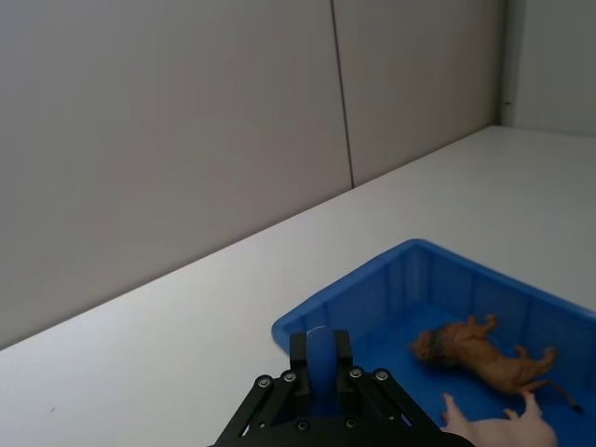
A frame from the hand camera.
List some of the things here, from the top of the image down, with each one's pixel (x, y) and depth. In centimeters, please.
1. blue plastic tray: [415, 286]; 37.8 cm
2. brown lion figurine: [467, 345]; 28.7 cm

